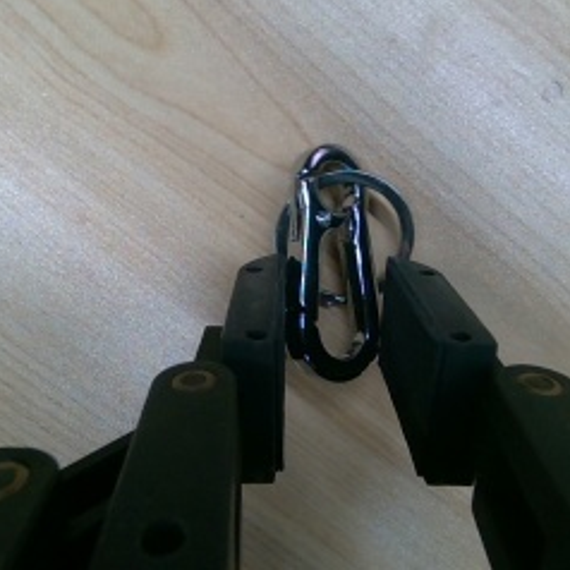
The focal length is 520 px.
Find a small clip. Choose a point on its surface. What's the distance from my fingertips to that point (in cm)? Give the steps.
Where the fingertips would meet: pixel (332, 322), depth ≈ 11.2 cm
Small clip: pixel (329, 168), depth ≈ 11.1 cm
Forward = object depth − fingertip depth = 11.1 − 11.2 = -0.1 cm
Right of the fingertips ≈ -0.1 cm
Down from the fingertips ≈ -3.3 cm
Straight-line distance = √(forward² + right² + down²) = √((-0.1)² + (-0.1)² + (-3.3)²) = 3.3 cm
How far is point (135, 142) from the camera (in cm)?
11.4
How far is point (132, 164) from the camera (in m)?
0.114
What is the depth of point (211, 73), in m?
0.112
